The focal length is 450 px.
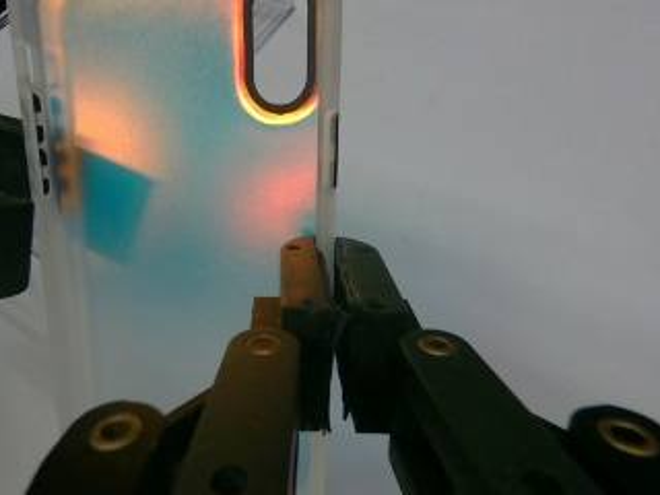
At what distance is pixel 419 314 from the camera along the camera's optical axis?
20.4 cm

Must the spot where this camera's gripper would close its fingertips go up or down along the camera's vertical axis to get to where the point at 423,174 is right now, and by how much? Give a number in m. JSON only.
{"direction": "up", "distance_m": 0.045}

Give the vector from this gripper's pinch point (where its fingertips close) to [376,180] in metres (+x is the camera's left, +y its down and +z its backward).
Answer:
(-0.026, -0.042, -0.130)

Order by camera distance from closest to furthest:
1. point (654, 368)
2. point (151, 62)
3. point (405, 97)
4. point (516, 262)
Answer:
point (151, 62)
point (654, 368)
point (516, 262)
point (405, 97)

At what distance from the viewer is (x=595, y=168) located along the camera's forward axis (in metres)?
0.231

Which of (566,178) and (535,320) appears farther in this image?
(566,178)

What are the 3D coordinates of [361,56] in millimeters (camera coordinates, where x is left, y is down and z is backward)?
(-20, -124, -292)

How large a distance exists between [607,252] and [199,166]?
19.1 cm

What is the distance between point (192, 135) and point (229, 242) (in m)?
0.024

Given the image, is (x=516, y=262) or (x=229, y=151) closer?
(x=229, y=151)

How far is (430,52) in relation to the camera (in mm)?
287

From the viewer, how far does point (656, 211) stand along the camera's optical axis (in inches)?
8.49

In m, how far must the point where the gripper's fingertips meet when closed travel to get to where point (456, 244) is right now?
0.123

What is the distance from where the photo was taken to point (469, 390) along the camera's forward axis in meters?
0.063

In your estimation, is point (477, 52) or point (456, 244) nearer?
point (456, 244)

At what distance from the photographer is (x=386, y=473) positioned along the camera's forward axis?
173 millimetres

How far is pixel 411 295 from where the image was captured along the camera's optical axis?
8.19 inches

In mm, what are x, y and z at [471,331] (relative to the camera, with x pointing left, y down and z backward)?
(-60, 36, -198)

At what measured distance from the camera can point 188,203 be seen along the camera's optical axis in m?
0.092

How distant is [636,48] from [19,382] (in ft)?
1.228

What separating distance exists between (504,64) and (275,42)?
0.150 metres

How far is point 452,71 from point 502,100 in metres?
0.036

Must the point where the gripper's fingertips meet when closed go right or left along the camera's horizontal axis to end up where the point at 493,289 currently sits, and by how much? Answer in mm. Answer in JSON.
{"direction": "right", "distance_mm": 74}

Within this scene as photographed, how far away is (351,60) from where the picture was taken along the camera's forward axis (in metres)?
0.291

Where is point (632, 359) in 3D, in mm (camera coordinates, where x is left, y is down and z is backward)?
(-117, 44, -186)

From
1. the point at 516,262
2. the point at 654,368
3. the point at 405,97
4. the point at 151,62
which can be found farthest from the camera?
the point at 405,97

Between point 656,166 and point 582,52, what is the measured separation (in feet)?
0.280
